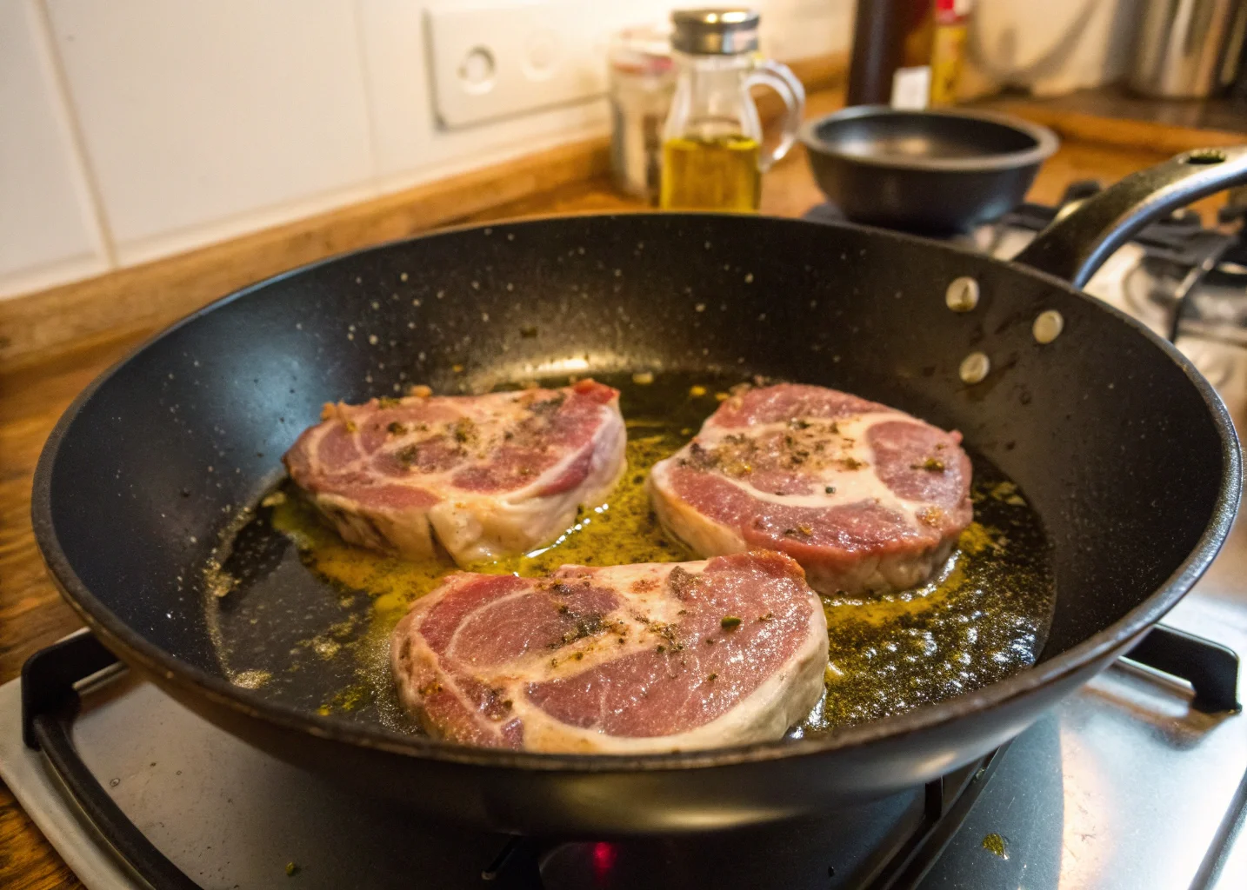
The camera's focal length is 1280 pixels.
Input: Before the grasp: does the glass oil bottle located at (x=721, y=114) fit within a 3 cm grip aperture? Answer in JSON.
Output: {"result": false}
Input: length the metal bottle cap please
Answer in centimetres. Answer in JSON.
Output: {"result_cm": 4.8}
Input: Range to the glass oil bottle located at (x=721, y=114) in centimetres? Answer in JSON.
Output: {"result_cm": 76.7}
Input: Guess the length of the glass oil bottle located at (x=721, y=114). Answer in centimetres. Answer in JSON.
Output: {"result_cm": 11.9}
Input: Depth reading at the black ceramic bowl in centimetres? Answer in JSON.
Output: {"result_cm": 71.6}
